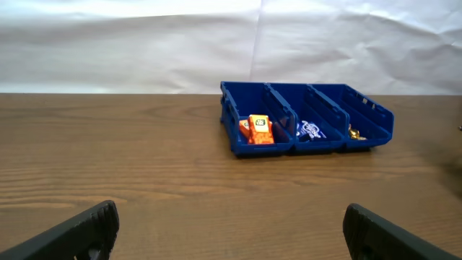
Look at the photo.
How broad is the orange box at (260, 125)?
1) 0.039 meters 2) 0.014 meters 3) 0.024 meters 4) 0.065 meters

1

